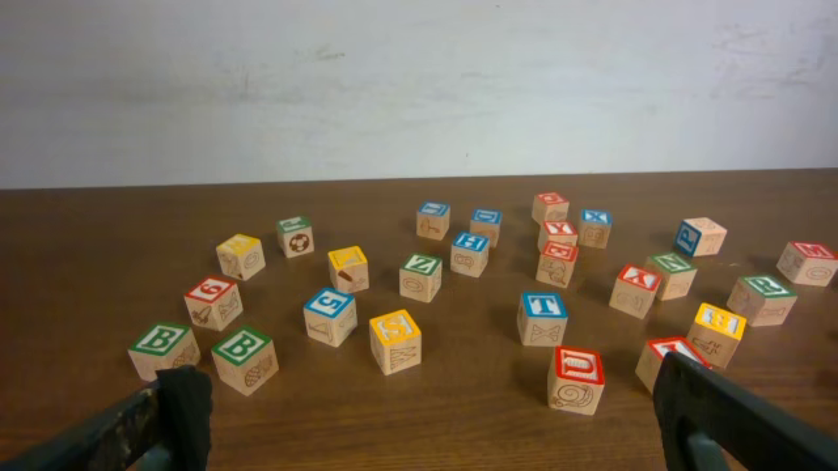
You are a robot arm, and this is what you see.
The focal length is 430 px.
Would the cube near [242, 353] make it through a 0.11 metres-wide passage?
yes
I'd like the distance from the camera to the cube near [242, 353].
Roughly 0.289 metres.
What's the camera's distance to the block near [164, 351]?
About 0.289 metres from the camera.
